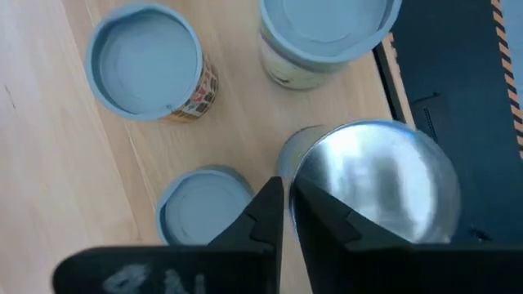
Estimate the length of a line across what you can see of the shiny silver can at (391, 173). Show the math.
Actual size ≈ 6.4 cm
Edge pixels: (324, 135), (460, 213)
Size in pixels = √((460 - 324)² + (213 - 135)²) = 157 px
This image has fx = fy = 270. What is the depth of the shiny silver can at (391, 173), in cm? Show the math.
Depth = focal length × actual size / size in pixels = 270 × 6.4 / 157 = 11.0 cm
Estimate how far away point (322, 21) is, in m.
0.124
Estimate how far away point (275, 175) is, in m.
0.204
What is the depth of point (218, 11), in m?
0.200
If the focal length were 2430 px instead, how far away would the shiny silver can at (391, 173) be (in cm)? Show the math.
Depth = focal length × actual size / size in pixels = 2430 × 6.4 / 157 = 99.1 cm
